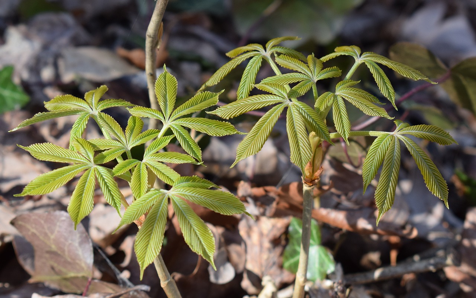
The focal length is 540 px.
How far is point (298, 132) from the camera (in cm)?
32.6
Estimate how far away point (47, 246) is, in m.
0.491
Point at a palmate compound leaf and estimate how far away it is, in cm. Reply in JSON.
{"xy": [76, 109], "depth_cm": 36.0}
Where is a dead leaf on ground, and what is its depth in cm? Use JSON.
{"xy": [55, 250], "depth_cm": 48.8}
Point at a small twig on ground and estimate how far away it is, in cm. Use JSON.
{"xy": [404, 268], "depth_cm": 53.5}
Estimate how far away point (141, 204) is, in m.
0.310
